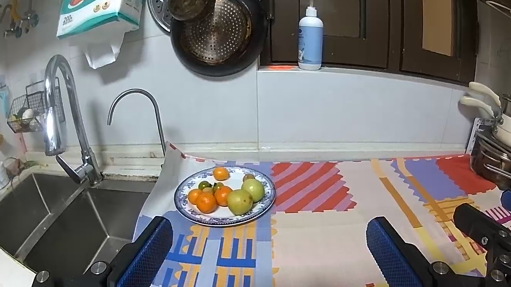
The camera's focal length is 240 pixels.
Dragging a cursor across the photo from the left edge to the right edge, which would it pass first, the bottle seen at (311, 27) or the small orange seen at (207, 205)?
=> The small orange.
Which way, right or left in the image, would the bottle seen at (311, 27) be shoved if the small orange seen at (207, 205) were pushed straight into it?
=> Right.
